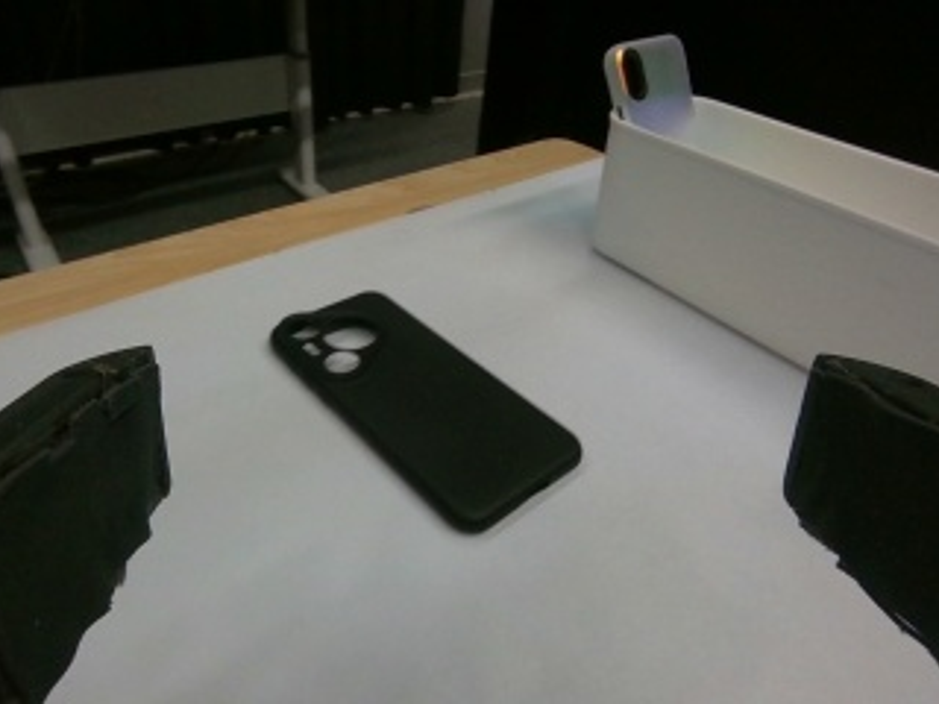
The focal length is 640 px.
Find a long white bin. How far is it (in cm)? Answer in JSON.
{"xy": [823, 250], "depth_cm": 32.0}
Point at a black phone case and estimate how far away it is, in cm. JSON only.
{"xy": [426, 403], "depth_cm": 30.2}
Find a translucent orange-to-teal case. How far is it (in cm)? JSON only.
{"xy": [649, 77], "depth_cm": 40.0}
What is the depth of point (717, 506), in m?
0.277
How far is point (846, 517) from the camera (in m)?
0.081
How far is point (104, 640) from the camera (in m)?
0.213
